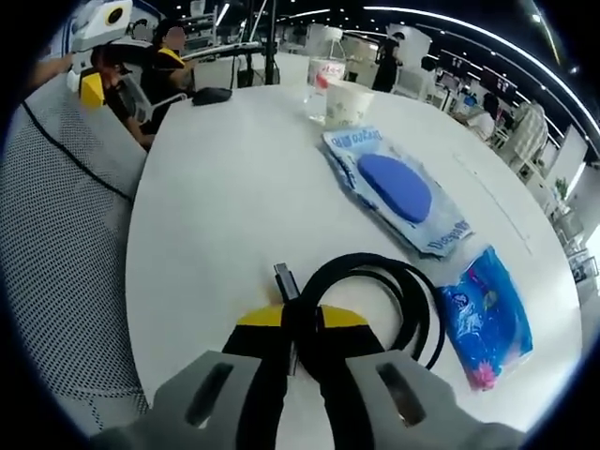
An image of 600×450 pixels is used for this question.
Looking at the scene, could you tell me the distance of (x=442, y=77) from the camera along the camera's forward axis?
1.996 meters

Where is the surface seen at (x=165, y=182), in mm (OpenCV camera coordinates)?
(-161, -46, 190)

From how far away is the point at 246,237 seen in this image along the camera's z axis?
0.516 ft

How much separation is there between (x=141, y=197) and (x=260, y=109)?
28.0 cm

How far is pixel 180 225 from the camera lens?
0.512ft

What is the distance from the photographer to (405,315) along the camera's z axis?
0.125 m

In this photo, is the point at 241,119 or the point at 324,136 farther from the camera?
the point at 241,119

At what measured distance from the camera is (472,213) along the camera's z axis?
21.9 cm

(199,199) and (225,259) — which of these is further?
(199,199)

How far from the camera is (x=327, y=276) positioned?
13.4 cm

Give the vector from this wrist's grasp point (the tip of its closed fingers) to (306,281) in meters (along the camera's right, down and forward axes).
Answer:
(-0.009, -0.012, 0.011)

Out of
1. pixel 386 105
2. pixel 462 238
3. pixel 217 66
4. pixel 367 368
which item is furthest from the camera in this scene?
pixel 217 66

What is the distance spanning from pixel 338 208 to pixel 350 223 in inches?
0.78

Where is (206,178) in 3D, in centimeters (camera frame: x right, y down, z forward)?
(-10.6, -4.7, 19.8)

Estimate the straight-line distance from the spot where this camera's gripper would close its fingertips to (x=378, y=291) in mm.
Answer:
48

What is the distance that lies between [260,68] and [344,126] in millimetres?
1683

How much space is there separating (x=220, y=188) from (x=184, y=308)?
0.404 ft

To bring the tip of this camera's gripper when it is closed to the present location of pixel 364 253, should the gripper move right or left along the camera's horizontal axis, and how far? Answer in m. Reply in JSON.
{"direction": "right", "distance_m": 0.037}

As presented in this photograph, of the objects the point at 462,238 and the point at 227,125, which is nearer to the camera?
the point at 462,238

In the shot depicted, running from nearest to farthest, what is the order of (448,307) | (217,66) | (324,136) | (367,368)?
(367,368) → (448,307) → (324,136) → (217,66)

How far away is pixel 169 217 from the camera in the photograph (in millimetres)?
160

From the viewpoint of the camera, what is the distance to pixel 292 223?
172 millimetres

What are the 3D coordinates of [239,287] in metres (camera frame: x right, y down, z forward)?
(-0.045, 0.047, 0.130)

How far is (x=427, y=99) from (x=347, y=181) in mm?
3134

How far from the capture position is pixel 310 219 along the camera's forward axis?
17.6 centimetres

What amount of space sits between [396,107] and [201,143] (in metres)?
0.578

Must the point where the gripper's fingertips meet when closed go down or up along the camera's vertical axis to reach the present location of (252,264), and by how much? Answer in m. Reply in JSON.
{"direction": "up", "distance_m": 0.023}
